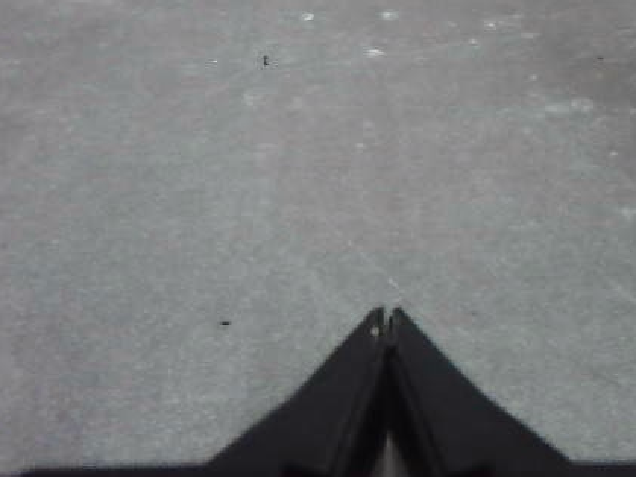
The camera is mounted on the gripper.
Q1. farther from camera: pixel (x=603, y=316) or pixel (x=603, y=190)?
A1. Pixel (x=603, y=190)

Q2. Please report the distance between the lens and pixel (x=495, y=330). Use cm.
A2. Around 27.1 centimeters

Q3. Is it the case that pixel (x=522, y=368) lies farther from the camera than pixel (x=163, y=272)? Yes or no?
A3. No

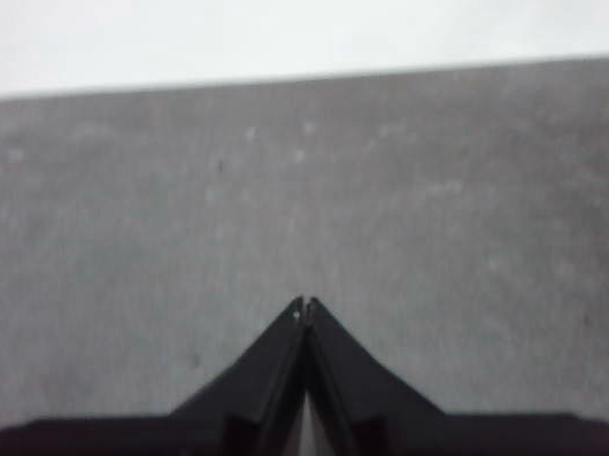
Q4. farther from camera: pixel (x=66, y=411) or pixel (x=508, y=111)?
A4. Pixel (x=508, y=111)

Q5. Please report the distance between the lens and pixel (x=70, y=186). Use cm.
A5. Around 46.1 centimeters

Q6. Is it the case that pixel (x=44, y=48) lies farther from the camera than pixel (x=169, y=324)? Yes or no?
A6. Yes

